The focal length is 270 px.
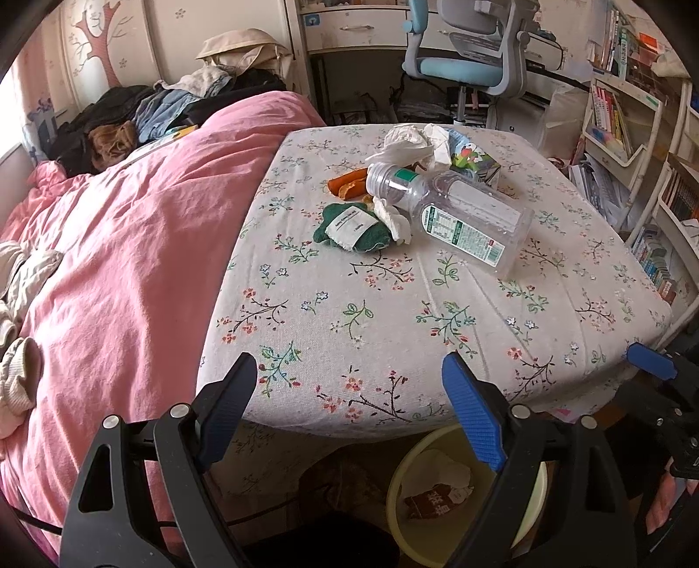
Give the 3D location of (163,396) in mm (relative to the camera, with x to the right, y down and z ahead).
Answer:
(-143, 87, 160)

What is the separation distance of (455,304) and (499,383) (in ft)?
0.233

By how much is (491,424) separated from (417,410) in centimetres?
9.5

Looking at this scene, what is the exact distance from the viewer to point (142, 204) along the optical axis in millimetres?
262

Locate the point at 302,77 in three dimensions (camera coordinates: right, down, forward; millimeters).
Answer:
(-175, -805, 811)

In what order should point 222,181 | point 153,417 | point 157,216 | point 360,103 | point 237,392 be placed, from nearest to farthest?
point 237,392, point 153,417, point 157,216, point 222,181, point 360,103

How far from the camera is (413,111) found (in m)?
1.214

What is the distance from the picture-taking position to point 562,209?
26.9 cm

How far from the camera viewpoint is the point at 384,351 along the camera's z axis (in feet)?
0.581

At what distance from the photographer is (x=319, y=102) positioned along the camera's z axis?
1077 mm

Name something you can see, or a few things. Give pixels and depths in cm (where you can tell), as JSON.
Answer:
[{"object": "floral bedsheet", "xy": [371, 315], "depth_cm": 19.7}, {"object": "pink duvet", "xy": [131, 262], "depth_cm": 20.8}, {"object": "white label", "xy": [352, 227], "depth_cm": 22.7}, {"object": "blue desk chair", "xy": [468, 61]}, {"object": "drink carton", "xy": [474, 164], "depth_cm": 25.2}, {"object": "empty clear plastic bottle", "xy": [455, 210]}]

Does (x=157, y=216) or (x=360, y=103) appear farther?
(x=360, y=103)

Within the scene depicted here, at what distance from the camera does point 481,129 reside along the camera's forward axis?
1.420 ft

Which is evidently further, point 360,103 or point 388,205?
point 360,103

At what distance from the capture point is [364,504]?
0.336 m

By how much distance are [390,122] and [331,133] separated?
1.066 meters

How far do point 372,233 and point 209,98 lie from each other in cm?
76.3

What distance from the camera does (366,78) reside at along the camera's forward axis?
1.234m
